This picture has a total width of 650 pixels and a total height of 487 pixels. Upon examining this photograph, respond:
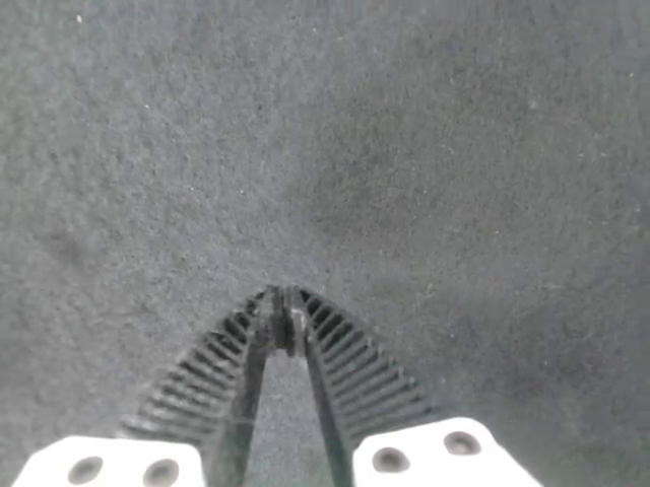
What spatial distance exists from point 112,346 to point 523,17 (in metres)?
0.16

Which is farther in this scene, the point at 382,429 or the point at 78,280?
the point at 78,280

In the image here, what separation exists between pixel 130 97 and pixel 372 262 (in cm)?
8.9

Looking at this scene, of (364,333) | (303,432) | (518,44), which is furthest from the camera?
(303,432)

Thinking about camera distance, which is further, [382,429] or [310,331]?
[310,331]

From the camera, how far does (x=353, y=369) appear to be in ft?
0.32

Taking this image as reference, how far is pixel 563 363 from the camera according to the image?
15.5 centimetres

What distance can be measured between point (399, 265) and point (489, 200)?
3.4 centimetres

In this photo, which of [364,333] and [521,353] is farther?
[521,353]

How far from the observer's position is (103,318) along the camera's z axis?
0.15 m

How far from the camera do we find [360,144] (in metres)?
0.14

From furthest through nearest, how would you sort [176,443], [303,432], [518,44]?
[303,432], [518,44], [176,443]

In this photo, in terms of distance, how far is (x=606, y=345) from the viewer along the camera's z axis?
154 mm

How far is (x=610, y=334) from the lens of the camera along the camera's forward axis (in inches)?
6.03

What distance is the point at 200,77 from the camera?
0.14 metres

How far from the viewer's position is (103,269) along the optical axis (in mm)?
148

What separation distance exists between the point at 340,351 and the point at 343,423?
0.02 meters

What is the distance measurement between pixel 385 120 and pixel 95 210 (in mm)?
94

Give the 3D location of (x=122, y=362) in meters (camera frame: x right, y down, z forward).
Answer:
(-0.065, 0.042, 0.153)

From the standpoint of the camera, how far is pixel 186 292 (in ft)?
0.49

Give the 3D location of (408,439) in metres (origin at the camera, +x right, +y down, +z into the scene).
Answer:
(0.015, 0.033, 0.076)

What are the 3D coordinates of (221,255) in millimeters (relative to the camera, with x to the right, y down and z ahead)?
(-31, 6, 147)

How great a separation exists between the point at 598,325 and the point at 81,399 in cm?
17.4
